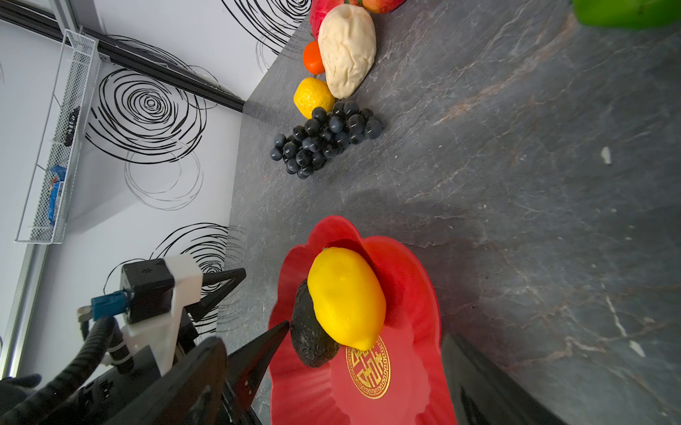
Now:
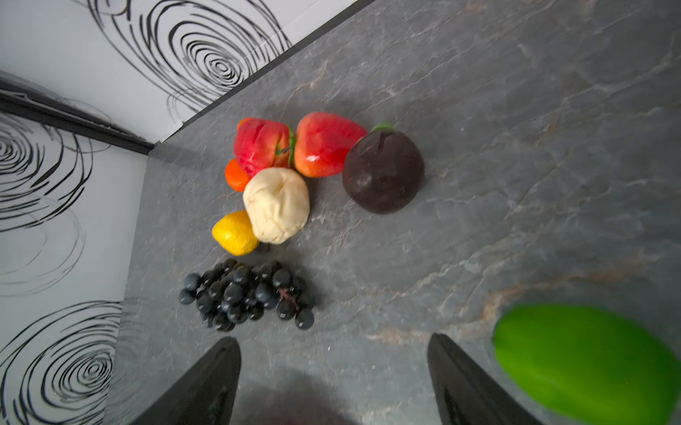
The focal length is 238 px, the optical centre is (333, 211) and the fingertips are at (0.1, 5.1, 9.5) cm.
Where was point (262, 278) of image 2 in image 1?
[335, 114]
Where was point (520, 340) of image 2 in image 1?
out of view
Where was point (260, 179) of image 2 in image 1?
[331, 12]
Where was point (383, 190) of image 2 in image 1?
out of view
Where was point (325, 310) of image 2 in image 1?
[392, 127]
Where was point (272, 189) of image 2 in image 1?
[341, 14]
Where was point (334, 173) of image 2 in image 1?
[399, 4]
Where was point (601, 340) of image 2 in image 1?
out of view
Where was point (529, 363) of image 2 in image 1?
out of view
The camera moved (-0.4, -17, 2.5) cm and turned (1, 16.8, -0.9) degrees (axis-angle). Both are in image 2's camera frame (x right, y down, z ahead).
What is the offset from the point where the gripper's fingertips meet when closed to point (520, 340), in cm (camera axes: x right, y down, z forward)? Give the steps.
In image 1: out of view, so can't triangulate
Depth by eye ≈ 11.8 cm
Right of the camera ≈ 9.3 cm
Down from the camera ≈ 6.0 cm
From the fingertips = (right, down, depth) − fingertips = (9.3, 6.0, 11.8) − (0.1, 5.1, 9.5) = (9.2, 0.9, 2.3) cm
Between the fingers? no
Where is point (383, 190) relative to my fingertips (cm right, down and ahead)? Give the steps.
In image 1: out of view, so can't triangulate
Depth by eye ≈ 17.1 cm
Right of the camera = (x − centre x) × depth ÷ focal length = (383 − 333) × 17.1 ÷ 238 = 3.6 cm
Down from the camera = (y − centre y) × depth ÷ focal length = (190 − 211) × 17.1 ÷ 238 = -1.5 cm
From the fingertips = (right, down, depth) − fingertips = (3.6, -1.5, 17.1) − (0.1, 5.1, 9.5) = (3.5, -6.6, 7.6) cm
Between the fingers? no
